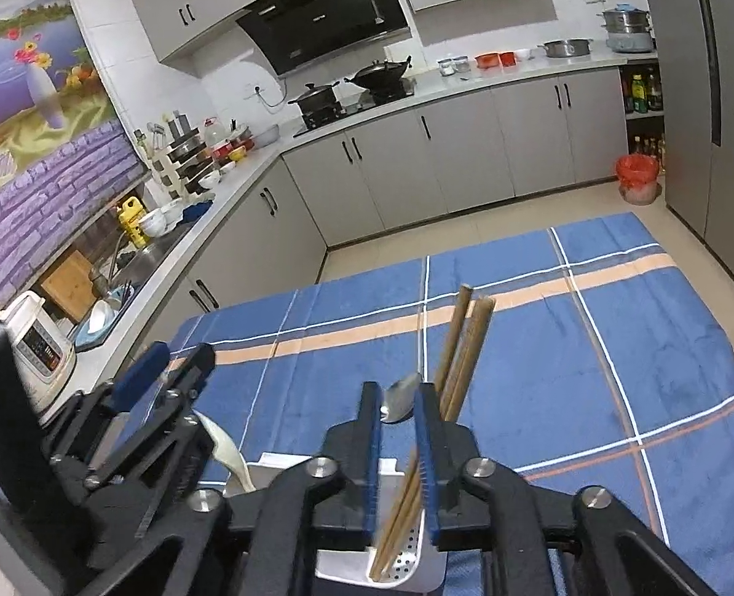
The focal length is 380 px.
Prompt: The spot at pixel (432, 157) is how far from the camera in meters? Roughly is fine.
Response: 2.0

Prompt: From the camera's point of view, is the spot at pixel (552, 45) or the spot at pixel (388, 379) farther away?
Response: spot at pixel (552, 45)

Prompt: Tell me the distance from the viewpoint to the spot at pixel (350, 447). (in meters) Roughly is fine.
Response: 0.1

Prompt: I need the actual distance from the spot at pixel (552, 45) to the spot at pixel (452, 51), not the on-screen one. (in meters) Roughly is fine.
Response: 0.6

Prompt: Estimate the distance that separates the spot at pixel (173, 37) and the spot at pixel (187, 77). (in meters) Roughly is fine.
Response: 0.4

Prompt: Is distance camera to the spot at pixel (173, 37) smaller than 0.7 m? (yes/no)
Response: no

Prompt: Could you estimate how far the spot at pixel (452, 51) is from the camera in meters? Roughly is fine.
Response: 2.0

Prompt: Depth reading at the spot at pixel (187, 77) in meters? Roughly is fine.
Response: 2.1

